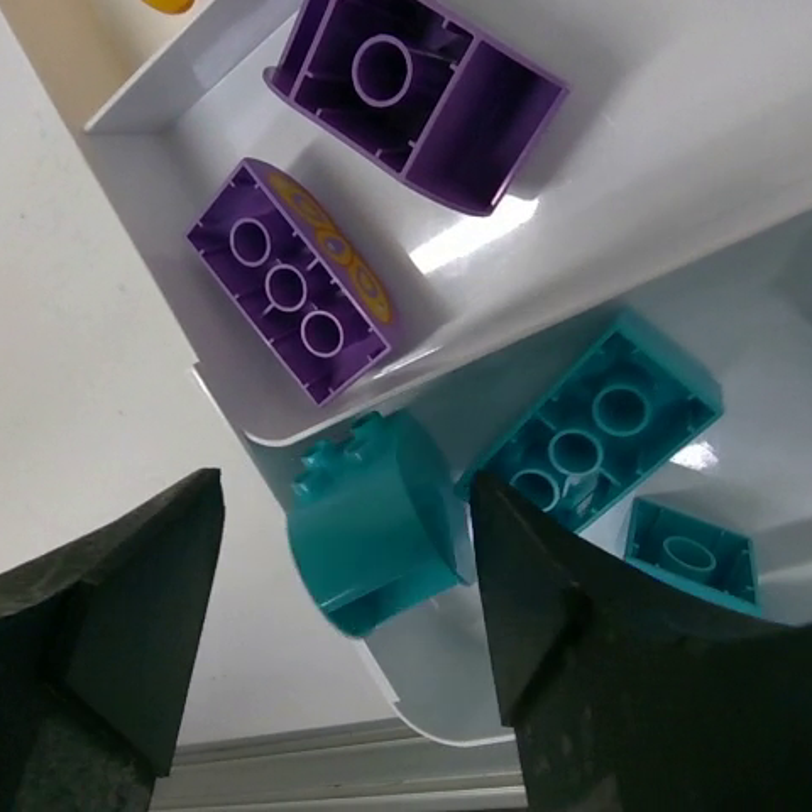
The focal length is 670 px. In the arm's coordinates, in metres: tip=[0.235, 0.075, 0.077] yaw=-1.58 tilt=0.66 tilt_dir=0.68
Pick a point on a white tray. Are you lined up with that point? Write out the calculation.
White tray: pixel (714, 119)
Going straight down, the gripper lands at: (359, 472)
Gap right in the image ≈ 0.060 m
Gap up in the image ≈ 0.078 m
Image right, in the arm's axes = (cos(yaw), sin(yaw)) = (cos(-1.58), sin(-1.58)) = (-0.009, -1.000)
Image up, in the arm's axes = (-sin(yaw), cos(yaw)) = (1.000, -0.009)
Move = gap right × image right + gap up × image up = 0.060 × (-0.009, -1.000) + 0.078 × (1.000, -0.009) = (0.077, -0.061) m
Goal = tip + move = (0.235, 0.075) + (0.077, -0.061) = (0.312, 0.014) m
Length of the move = √(0.077² + (-0.061)²) = 0.098 m
Lined up (within 0.02 m)? 0.098 ≥ 0.02, so no
